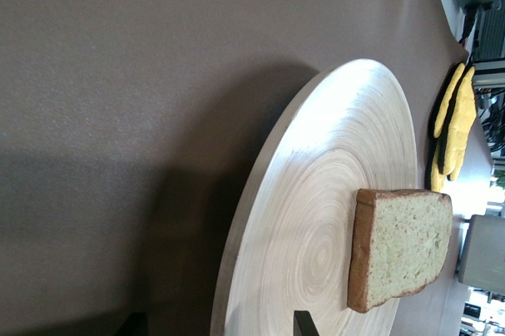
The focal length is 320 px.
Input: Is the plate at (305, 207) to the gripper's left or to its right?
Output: right
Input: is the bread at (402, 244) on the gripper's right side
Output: yep
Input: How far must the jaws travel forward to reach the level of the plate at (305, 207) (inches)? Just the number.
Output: 2.8
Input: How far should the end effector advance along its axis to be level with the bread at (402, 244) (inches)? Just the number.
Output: 6.0
